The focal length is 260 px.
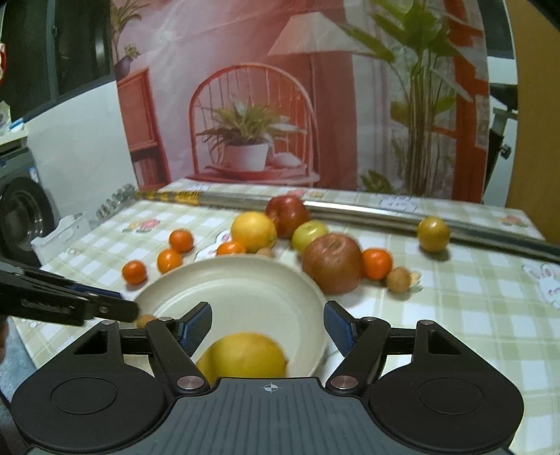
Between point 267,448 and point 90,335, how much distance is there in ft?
0.232

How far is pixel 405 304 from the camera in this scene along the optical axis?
0.778ft

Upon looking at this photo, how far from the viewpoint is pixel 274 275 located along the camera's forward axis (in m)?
0.278

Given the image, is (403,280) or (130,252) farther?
(130,252)

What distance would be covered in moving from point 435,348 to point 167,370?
0.283ft

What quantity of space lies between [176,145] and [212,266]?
68.9cm

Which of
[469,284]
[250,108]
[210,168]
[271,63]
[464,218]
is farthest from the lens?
[210,168]

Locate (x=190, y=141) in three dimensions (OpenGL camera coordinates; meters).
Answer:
(-0.263, 0.346, -0.800)

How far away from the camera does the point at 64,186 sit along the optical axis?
116.9 centimetres

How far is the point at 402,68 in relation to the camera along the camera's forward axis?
19.02 inches

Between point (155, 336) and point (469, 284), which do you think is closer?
point (155, 336)

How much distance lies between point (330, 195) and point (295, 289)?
1.004ft

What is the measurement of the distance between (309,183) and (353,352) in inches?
28.47

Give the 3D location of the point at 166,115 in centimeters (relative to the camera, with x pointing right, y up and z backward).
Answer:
(-35.2, 44.1, -76.6)

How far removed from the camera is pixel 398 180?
2.123 feet

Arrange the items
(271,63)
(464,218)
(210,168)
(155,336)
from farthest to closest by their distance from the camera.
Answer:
(210,168)
(271,63)
(464,218)
(155,336)

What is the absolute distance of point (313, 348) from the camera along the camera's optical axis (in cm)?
19.4

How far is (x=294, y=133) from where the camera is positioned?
68.7 cm

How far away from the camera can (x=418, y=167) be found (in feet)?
1.984

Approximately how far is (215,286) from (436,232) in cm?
27.6

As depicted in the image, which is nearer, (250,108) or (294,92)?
(294,92)

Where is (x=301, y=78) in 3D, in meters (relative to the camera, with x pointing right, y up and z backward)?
(0.083, 0.441, -0.592)

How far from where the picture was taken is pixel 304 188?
1.825 feet
